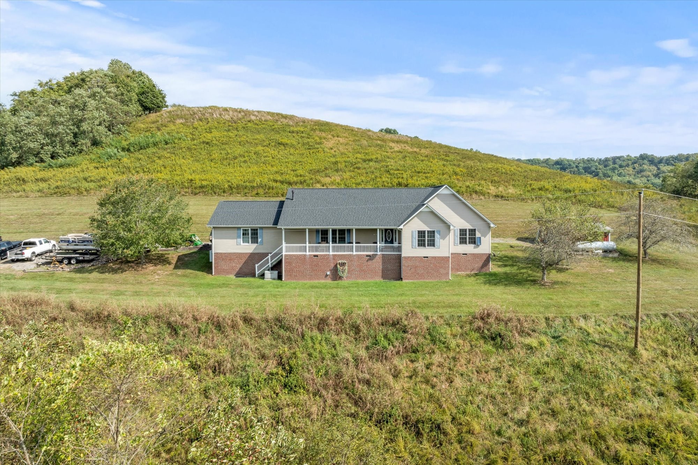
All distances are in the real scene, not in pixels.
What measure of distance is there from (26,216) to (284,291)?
3410 centimetres

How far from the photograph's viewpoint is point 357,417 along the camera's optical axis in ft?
56.9

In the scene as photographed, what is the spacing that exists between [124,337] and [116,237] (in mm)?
20369

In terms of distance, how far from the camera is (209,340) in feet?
68.4

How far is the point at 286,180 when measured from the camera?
54656 millimetres

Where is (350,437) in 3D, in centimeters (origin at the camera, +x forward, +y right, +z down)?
(1529, 7, 727)

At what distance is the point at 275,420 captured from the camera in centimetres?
1708

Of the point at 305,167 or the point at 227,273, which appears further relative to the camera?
the point at 305,167

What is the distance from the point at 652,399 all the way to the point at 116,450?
62.8ft

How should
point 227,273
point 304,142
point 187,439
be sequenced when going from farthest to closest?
point 304,142
point 227,273
point 187,439

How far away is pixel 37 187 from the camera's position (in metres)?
52.4

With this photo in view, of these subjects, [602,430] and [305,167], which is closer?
[602,430]

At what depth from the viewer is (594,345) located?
65.6ft

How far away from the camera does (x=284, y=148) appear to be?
223ft

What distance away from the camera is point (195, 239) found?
35.9m

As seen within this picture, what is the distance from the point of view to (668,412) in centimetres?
1667

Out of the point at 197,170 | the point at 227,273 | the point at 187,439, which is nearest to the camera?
the point at 187,439

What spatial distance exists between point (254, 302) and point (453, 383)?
11269mm

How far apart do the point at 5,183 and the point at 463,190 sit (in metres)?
56.9

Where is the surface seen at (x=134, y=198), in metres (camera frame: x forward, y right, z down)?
(29.81, -14.83, -2.36)

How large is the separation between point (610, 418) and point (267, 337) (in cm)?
1484

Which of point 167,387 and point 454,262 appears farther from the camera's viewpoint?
point 454,262

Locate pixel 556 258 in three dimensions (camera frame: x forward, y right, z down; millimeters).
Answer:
(26109, 12525, 1583)
